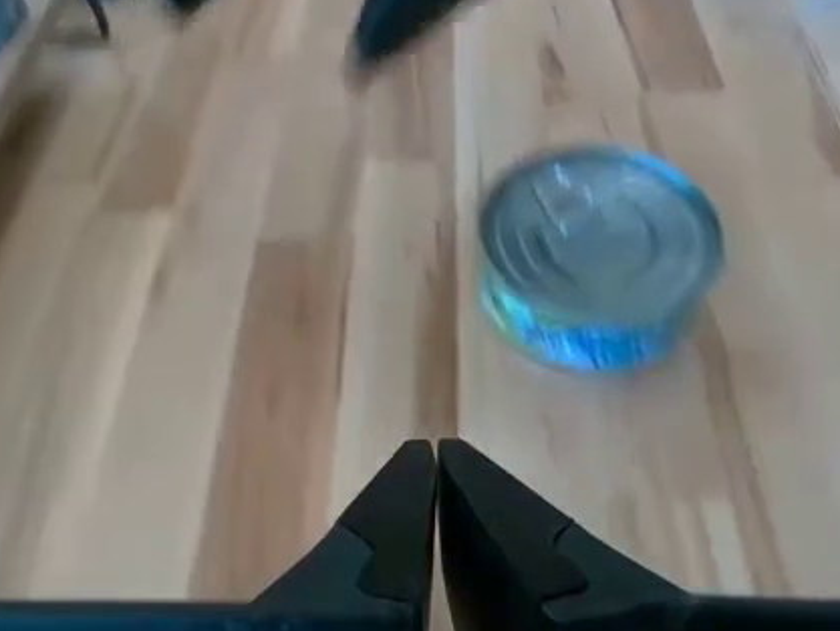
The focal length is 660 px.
Depth of the blue-and-yellow labelled tuna tin located at (599,220) from the viewer?
1: 0.240m
2: 0.422m
=> 1
More than 0.2m wide: is that true of the blue-and-yellow labelled tuna tin located at (599,220)?
1: Yes
2: No
=> 2
